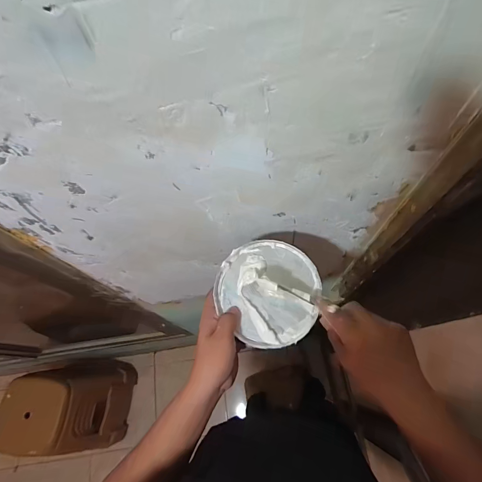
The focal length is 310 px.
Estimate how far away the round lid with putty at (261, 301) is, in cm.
44.7
